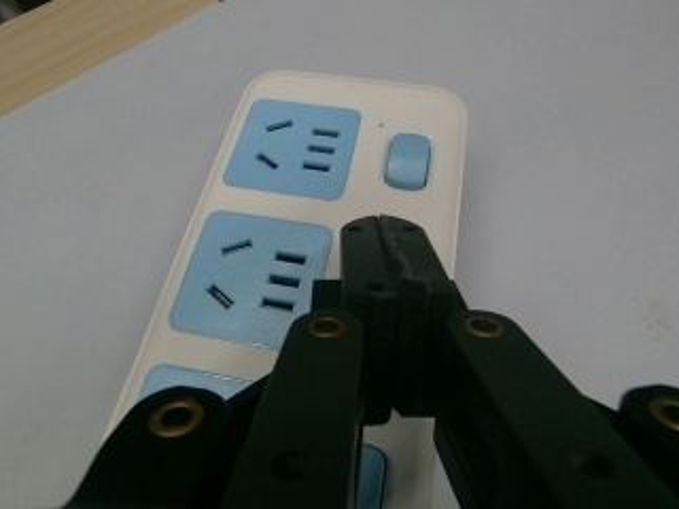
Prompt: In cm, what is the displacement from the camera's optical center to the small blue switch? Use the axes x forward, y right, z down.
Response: 12.7, 1.8, -2.6

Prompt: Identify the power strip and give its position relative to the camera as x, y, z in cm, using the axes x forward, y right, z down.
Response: 12.2, -0.6, -1.1

